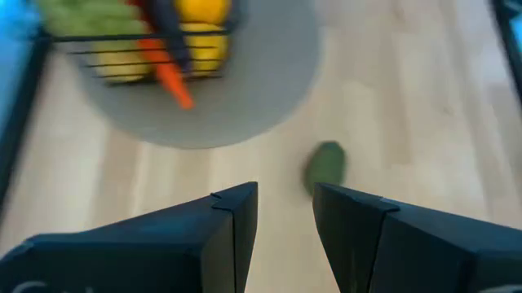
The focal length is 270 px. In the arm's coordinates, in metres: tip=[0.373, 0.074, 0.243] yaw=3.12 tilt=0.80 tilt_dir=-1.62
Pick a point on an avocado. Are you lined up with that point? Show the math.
Avocado: at (327, 165)
Spot straight below the gripper: (268, 249)
Offset right in the image ≈ 0.072 m
Offset up in the image ≈ 0.094 m
Image right, in the arm's axes = (cos(yaw), sin(yaw)) = (cos(3.12), sin(3.12)) = (-1.000, 0.022)
Image up, in the arm's axes = (-sin(yaw), cos(yaw)) = (-0.022, -1.000)
Move = offset right × image right + offset up × image up = 0.072 × (-1.000, 0.022) + 0.094 × (-0.022, -1.000) = (-0.074, -0.092) m
New position = tip + move = (0.373, 0.074) + (-0.074, -0.092) = (0.299, -0.018) m
Distance to move = √((-0.074)² + (-0.092)²) = 0.118 m
Lined up (within 0.02 m)? 0.118 ≥ 0.02, so no
